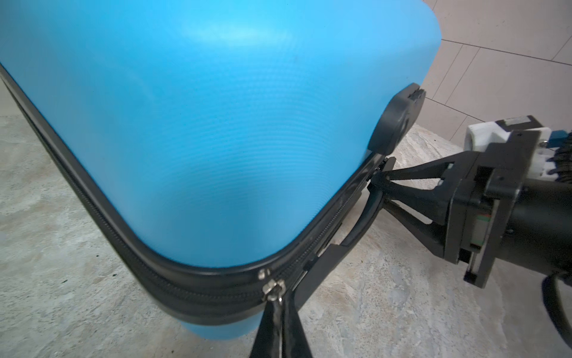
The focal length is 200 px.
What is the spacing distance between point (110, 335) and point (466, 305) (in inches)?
12.89

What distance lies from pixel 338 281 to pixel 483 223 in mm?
124

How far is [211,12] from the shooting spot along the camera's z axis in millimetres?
46

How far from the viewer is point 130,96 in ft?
0.164

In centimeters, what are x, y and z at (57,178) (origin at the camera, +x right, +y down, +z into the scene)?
(-30.1, -1.6, 27.4)

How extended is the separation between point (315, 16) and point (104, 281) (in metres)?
0.248

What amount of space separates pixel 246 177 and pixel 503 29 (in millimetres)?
710

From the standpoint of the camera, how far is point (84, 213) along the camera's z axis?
0.236 metres

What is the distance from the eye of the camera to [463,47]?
1.656 feet

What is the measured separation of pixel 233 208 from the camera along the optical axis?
6.6 centimetres

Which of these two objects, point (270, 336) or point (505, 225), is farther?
point (505, 225)

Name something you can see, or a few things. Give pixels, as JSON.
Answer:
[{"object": "black carry handle", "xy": [359, 223]}]

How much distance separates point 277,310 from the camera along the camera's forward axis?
0.260 ft

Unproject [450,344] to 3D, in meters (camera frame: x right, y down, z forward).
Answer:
(0.155, 0.128, 0.177)

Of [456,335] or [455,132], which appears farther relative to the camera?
[455,132]

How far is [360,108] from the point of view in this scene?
0.088 meters

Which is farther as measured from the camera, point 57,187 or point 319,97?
point 57,187

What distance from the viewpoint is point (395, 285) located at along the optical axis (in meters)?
0.210
